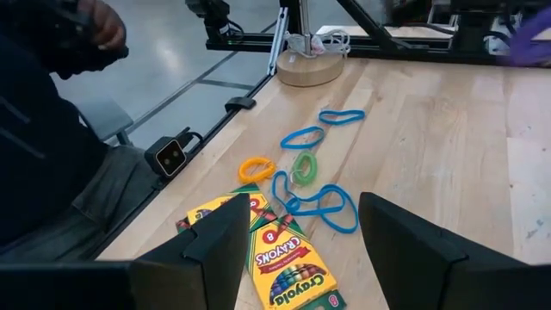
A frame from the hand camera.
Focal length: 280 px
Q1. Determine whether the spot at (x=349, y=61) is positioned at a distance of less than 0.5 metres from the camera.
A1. no

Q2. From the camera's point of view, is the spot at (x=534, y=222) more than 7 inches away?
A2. yes

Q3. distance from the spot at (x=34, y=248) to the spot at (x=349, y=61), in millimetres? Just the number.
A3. 713

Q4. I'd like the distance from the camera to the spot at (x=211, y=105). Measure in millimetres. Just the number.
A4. 2314

